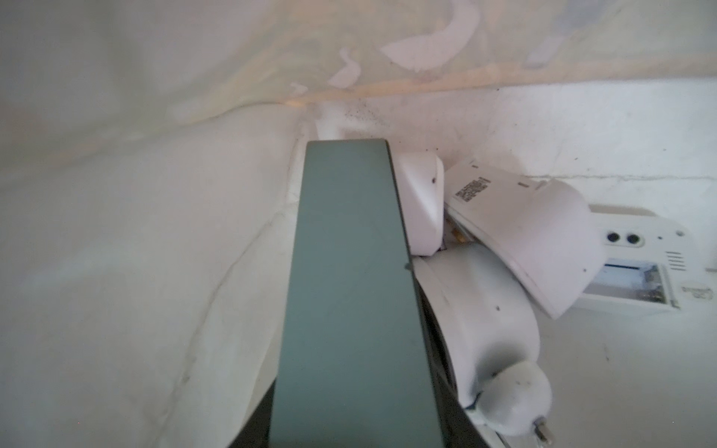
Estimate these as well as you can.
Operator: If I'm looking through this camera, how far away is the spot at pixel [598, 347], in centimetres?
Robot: 16.9 cm.
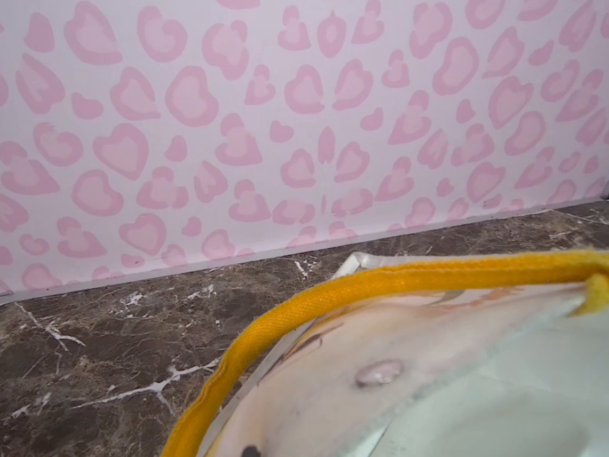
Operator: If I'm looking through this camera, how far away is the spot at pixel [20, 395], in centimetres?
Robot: 38.9 cm.
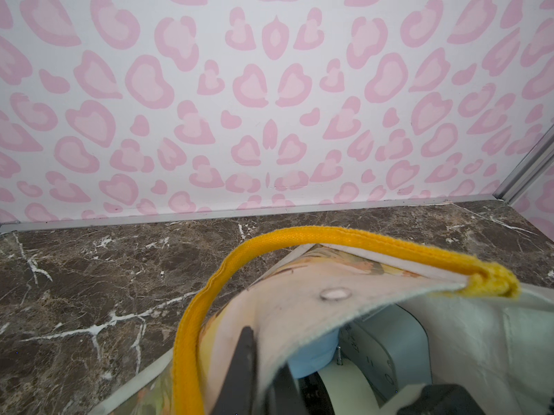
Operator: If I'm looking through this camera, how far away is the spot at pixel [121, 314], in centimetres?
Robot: 34.0 cm.
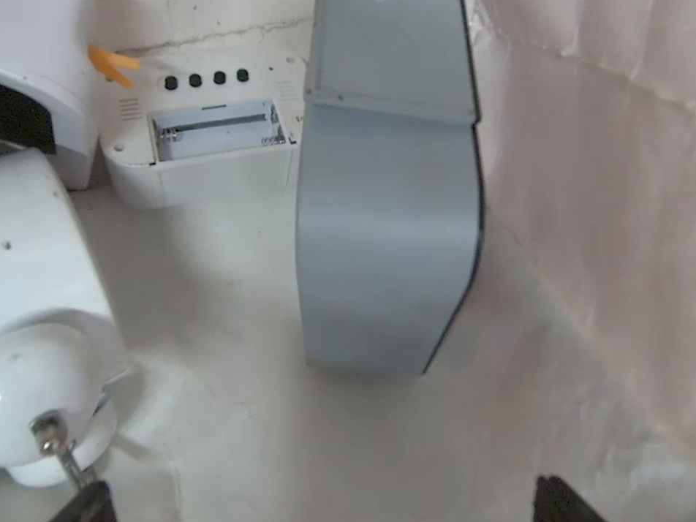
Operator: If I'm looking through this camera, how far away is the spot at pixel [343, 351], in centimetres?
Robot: 16.0 cm.
